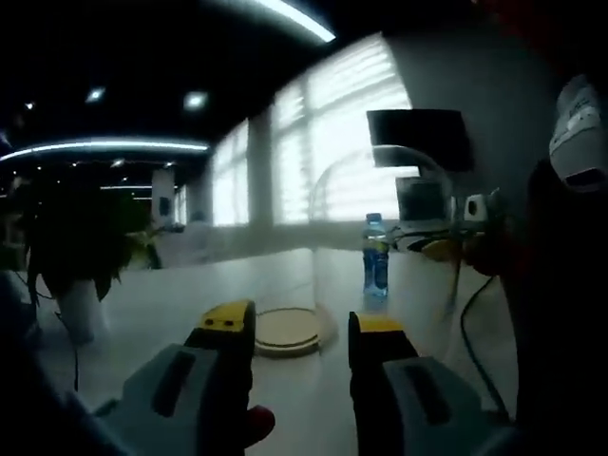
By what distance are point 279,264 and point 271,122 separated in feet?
7.82

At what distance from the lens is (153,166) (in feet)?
12.26

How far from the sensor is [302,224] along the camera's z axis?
219.5 cm

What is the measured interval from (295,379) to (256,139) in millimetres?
3172

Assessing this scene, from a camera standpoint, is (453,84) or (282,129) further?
(282,129)

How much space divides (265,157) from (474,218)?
2735mm

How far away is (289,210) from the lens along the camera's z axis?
7.682 feet

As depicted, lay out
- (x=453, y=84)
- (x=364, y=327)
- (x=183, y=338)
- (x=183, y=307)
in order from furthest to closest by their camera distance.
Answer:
(x=453, y=84) → (x=183, y=307) → (x=183, y=338) → (x=364, y=327)

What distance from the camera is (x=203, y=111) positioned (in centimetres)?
277.4

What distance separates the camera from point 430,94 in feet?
3.64

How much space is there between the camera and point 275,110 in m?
2.58

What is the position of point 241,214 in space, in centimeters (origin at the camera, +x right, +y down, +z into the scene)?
(-107.2, -11.3, 310.6)

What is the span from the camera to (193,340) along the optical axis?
0.06 m

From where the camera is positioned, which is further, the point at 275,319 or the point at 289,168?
the point at 289,168

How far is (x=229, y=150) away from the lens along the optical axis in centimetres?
347.2

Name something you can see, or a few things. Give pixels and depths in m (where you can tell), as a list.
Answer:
- blue-capped Mizone bottle (374, 256)
- dark monitor (418, 138): 0.956 m
- hanging cable (464, 320)
- clear glass dome cover (381, 237)
- potted plant (76, 256)

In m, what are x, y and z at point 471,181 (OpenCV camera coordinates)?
(1.047, -0.252, 0.955)

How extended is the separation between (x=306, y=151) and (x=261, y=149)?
0.95 metres
